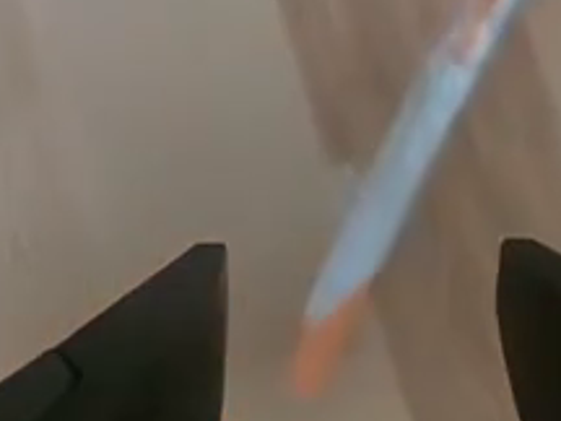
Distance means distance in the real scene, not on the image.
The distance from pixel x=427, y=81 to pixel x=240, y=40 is 3.5 centimetres.
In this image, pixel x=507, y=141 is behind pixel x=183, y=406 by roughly 7.5 centimetres.
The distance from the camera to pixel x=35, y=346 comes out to 13.6 centimetres.
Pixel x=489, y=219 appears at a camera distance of 15.5 centimetres.
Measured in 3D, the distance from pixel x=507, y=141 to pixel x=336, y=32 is 3.8 centimetres.
